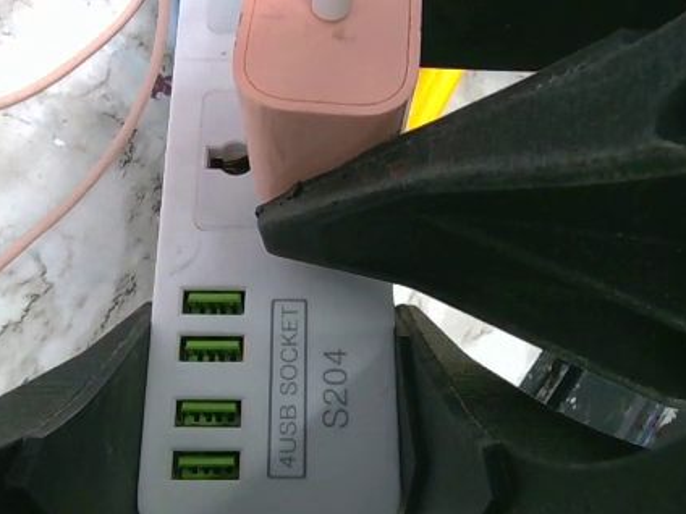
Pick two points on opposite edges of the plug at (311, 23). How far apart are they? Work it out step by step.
Physical size ≈ 2.7 cm
Edge pixels: (241, 22), (420, 25)
Size in the image = √((420 − 241)² + (25 − 22)²) = 179 px
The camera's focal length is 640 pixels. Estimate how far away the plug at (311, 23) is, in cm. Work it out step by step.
Distance from the camera = focal length × physical size ÷ size in the image = 640 × 2.7 ÷ 179 = 9.7 cm
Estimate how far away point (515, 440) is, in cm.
7.2
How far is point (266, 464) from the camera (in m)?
0.118
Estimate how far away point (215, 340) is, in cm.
12.6
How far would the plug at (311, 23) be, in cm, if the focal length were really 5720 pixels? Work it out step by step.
Distance from the camera = focal length × physical size ÷ size in the image = 5720 × 2.7 ÷ 179 = 86.3 cm
